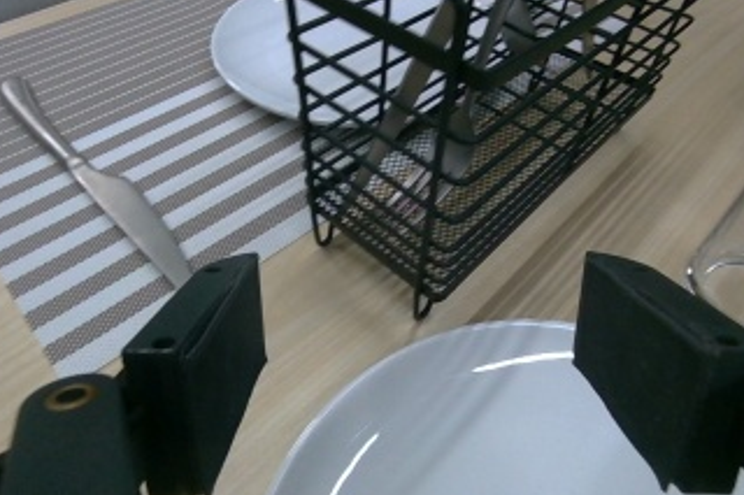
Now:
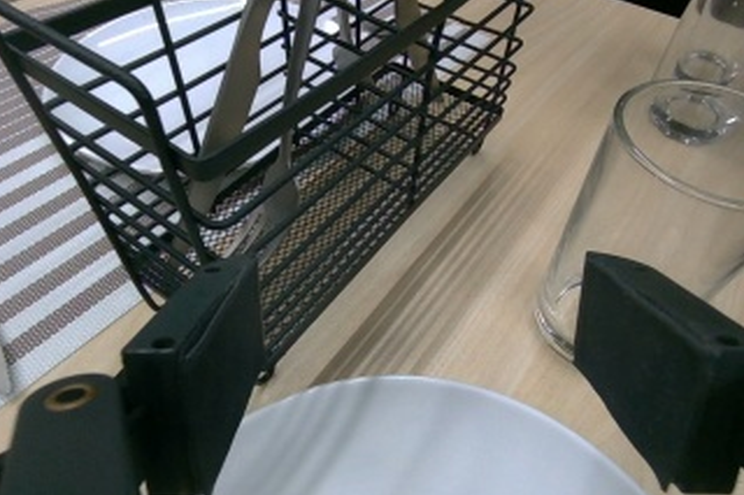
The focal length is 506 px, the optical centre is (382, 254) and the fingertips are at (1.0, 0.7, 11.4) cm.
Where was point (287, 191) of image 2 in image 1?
[468, 151]
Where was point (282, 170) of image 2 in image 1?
[465, 130]
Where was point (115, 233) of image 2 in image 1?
[311, 159]
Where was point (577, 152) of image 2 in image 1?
[722, 139]
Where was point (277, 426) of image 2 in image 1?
[436, 359]
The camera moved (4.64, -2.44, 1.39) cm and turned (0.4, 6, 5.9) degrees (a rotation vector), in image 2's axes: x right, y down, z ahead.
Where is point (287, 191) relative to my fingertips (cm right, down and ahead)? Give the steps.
In image 1: (468, 151)
Lens distortion: small
Without the rotation = (468, 151) rotated by (-0.4, -6, -5.9) degrees = (404, 150)
Disparity in x = 404 - 287 = 117 px
Pixels from centre = 404 - 382 = 22 px
Depth = (focal length · move right - pixels from centre · move ahead) / disparity = (506 · 4.64 - 22 · 1.39) / 117 = (2347.84 - 30.58) / 117 = 2317.26 / 117 = 19.8 cm
Right of the camera = (x - centre x) · depth / focal length = (287 - 382) · 19.8 / 506 = -3.7 cm
Down from the camera = (y - centre y) · depth / focal length = (191 - 254) · 19.8 / 506 = -2.5 cm
Offset = (right, down, depth) - fingertips = (-3.7, -2.5, 19.8) - (1.0, 0.7, 11.4) = (-4.7, -3.2, 8.4) cm
Between the fingers? no
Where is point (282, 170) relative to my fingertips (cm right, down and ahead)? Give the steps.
In image 1: (465, 130)
Lens distortion: small
Without the rotation = (465, 130) rotated by (-0.4, -6, -5.9) degrees = (399, 130)
Disparity in x = 399 - 282 = 117 px
Pixels from centre = 399 - 382 = 17 px
Depth = (focal length · move right - pixels from centre · move ahead) / disparity = (506 · 4.64 - 17 · 1.39) / 117 = (2347.84 - 23.63) / 117 = 2324.21 / 117 = 19.9 cm
Right of the camera = (x - centre x) · depth / focal length = (282 - 382) · 19.9 / 506 = -3.9 cm
Down from the camera = (y - centre y) · depth / focal length = (170 - 254) · 19.9 / 506 = -3.3 cm
Offset = (right, down, depth) - fingertips = (-3.9, -3.3, 19.9) - (1.0, 0.7, 11.4) = (-4.9, -4.0, 8.5) cm
Between the fingers? no
